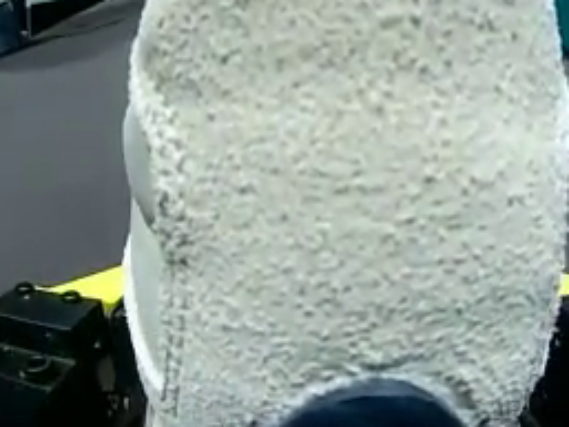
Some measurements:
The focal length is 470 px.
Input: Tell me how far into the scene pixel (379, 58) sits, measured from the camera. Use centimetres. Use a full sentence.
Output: Pixel (379, 58) lies at roughly 4.8 centimetres from the camera.
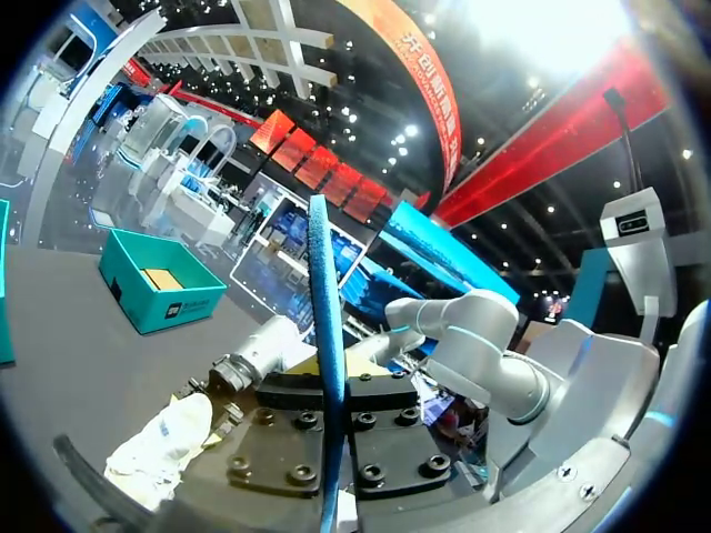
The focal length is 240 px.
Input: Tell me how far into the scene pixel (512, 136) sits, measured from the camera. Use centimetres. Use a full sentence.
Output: Pixel (512, 136) lies at roughly 319.3 centimetres from the camera.
